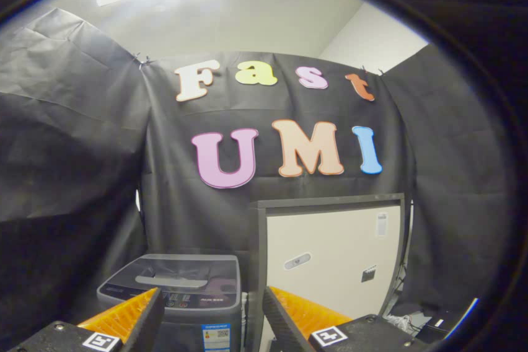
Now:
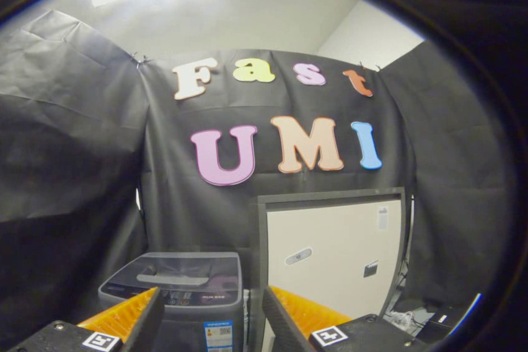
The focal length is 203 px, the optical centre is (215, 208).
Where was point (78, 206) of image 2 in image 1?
[77, 207]
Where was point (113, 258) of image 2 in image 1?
[111, 259]
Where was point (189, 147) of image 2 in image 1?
[190, 150]
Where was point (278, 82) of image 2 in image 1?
[280, 85]
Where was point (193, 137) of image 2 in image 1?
[194, 139]
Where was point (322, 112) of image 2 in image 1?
[324, 116]
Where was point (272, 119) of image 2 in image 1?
[273, 123]
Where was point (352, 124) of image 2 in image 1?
[354, 129]
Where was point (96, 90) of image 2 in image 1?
[98, 91]
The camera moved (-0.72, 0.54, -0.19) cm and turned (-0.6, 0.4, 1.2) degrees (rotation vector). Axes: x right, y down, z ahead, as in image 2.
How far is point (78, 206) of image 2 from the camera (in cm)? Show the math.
Match in image 1: (77, 207)
Lens distortion: too large to triangulate
Estimated depth ≈ 42.4 cm
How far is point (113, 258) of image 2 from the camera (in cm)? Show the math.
Match in image 1: (111, 259)
Lens distortion: too large to triangulate
Estimated depth ≈ 53.7 cm
